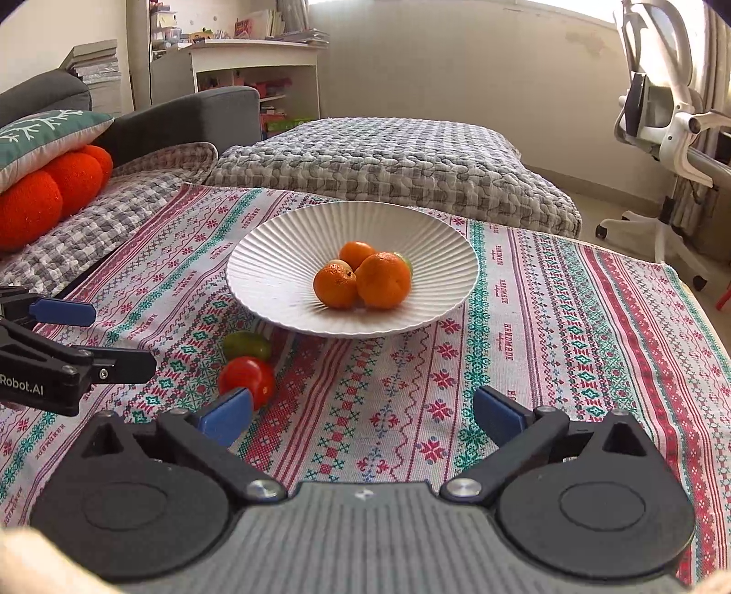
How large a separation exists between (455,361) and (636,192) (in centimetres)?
210.1

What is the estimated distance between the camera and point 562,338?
24.8cm

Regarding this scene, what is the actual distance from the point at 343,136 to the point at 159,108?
0.400m

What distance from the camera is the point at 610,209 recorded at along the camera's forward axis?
4.785ft

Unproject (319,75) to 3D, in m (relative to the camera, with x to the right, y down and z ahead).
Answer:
(-0.251, -1.376, 1.635)

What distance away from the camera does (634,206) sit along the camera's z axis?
148.0 cm

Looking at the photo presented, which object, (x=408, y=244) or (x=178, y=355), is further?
(x=408, y=244)

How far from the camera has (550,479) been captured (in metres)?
0.052

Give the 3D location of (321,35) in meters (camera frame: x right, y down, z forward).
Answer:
(-0.216, -1.449, 1.345)

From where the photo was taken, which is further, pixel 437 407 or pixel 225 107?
pixel 225 107

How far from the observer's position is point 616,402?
0.193 meters

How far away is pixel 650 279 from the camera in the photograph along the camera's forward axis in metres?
0.326

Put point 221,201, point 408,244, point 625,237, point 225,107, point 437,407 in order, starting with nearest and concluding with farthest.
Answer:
point 437,407 → point 408,244 → point 221,201 → point 225,107 → point 625,237

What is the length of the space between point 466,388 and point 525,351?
0.065 m

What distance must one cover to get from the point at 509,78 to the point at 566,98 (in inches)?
13.09

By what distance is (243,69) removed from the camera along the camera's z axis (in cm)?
140.4

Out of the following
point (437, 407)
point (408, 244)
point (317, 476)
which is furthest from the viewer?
point (408, 244)

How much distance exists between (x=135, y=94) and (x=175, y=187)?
100.2cm

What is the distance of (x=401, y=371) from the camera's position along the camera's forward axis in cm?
22.7

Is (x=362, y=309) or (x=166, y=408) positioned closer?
(x=166, y=408)

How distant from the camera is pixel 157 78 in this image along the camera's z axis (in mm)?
885

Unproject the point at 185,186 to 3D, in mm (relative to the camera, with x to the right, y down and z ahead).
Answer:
(-290, -203, 477)
